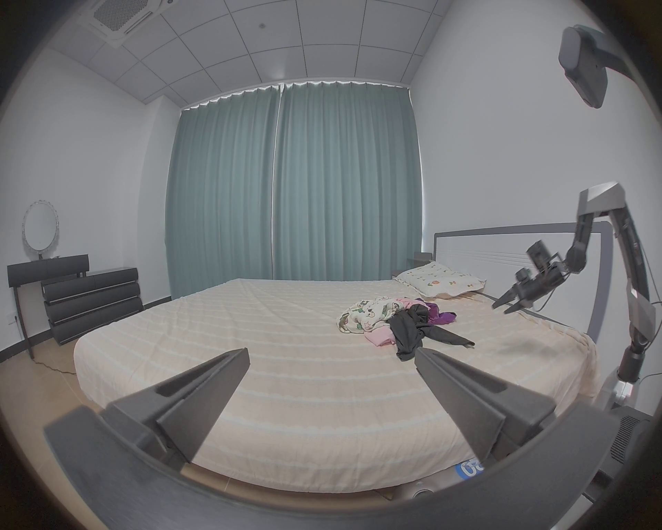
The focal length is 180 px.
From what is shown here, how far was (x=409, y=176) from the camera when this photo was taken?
6.059 feet

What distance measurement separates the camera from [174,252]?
6.503 ft

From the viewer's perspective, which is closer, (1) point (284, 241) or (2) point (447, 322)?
(2) point (447, 322)

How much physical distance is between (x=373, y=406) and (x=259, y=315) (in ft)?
2.12

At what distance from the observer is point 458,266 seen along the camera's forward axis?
121.8cm

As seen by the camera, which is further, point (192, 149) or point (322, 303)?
point (192, 149)

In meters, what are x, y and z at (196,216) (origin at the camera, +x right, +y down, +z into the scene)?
(-1.708, -0.617, 1.914)

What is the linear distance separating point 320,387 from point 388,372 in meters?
0.18

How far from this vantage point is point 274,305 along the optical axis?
94.1 centimetres

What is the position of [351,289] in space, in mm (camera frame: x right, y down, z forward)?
(164, 186, 1336)

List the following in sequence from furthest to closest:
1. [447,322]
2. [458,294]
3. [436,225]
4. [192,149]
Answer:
[192,149] → [436,225] → [458,294] → [447,322]

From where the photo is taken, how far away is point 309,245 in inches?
76.52

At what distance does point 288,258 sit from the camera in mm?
1961

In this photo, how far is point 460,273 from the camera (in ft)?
3.66

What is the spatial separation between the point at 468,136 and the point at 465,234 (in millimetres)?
771

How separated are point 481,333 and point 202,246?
2.67m

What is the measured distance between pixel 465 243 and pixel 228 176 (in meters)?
2.51

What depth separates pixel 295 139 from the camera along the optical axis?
1.79m

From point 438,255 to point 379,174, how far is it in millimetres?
1083

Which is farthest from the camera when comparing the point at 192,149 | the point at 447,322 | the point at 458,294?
the point at 192,149

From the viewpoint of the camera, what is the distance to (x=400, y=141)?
5.864 feet

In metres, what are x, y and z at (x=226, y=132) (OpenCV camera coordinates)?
(-1.323, -1.693, 1.768)

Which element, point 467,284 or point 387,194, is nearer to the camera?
point 467,284
